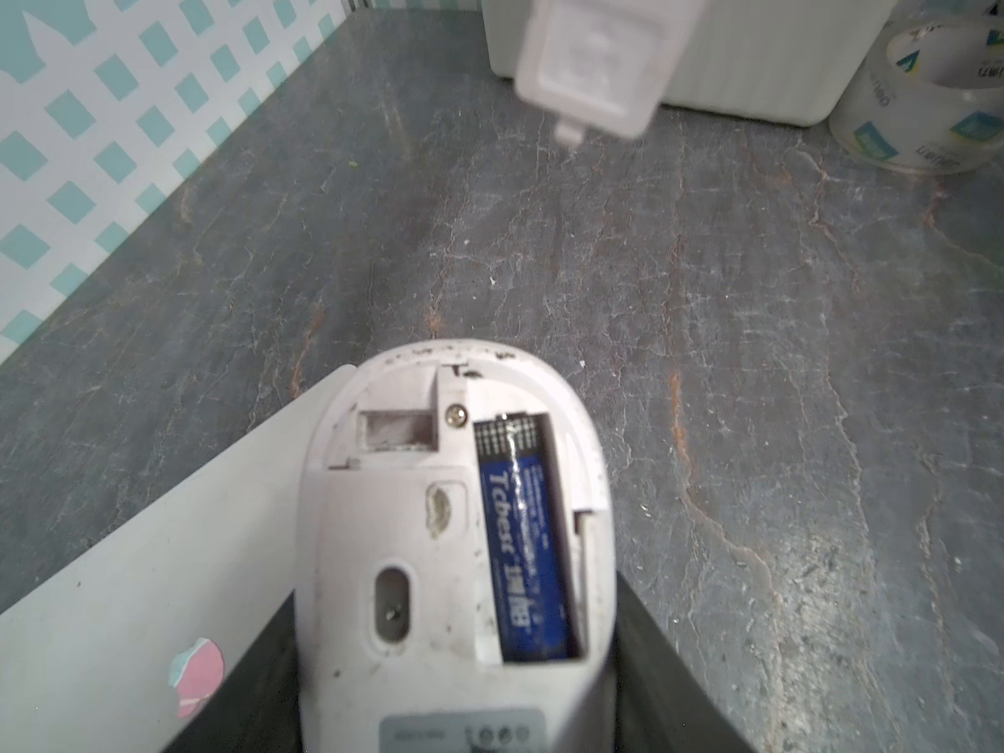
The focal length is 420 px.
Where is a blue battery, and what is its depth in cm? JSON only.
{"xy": [528, 541], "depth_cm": 7.0}
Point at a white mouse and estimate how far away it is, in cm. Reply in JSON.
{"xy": [452, 521], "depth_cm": 7.0}
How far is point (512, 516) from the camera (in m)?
0.071
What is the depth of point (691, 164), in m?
0.344
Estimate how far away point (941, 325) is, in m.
0.247
